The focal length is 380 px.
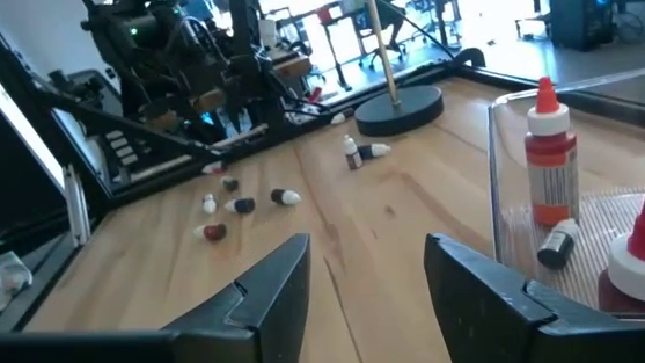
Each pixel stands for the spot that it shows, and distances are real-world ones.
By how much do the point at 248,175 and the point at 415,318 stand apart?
437 mm

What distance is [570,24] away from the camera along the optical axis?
3075 mm

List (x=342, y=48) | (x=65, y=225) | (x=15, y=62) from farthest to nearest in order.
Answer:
(x=342, y=48)
(x=65, y=225)
(x=15, y=62)

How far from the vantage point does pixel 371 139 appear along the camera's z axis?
0.603 meters

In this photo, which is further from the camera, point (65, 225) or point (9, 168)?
point (9, 168)

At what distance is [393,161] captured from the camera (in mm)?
507

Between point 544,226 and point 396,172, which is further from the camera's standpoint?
point 396,172

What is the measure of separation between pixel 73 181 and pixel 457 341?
0.767m

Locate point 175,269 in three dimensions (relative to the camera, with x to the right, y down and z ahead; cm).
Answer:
(-17.5, 10.5, 45.5)

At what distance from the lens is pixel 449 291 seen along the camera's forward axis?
8.6 centimetres

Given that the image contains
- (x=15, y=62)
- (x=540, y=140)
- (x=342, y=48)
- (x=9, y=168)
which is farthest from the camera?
(x=342, y=48)

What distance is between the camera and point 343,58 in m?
4.516

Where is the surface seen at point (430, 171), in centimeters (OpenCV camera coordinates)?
(13.1, -1.3, 45.1)

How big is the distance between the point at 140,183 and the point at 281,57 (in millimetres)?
378

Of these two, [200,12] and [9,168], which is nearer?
[200,12]

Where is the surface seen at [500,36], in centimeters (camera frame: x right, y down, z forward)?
(196.1, -159.0, 405.9)

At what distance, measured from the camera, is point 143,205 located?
704mm

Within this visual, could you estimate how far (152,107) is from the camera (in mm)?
542

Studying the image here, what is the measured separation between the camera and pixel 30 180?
318.9 cm

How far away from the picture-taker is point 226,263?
0.429m

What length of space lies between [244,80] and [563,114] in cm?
47.4

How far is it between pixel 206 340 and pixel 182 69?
56.1 centimetres

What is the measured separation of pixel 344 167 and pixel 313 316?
10.63 inches
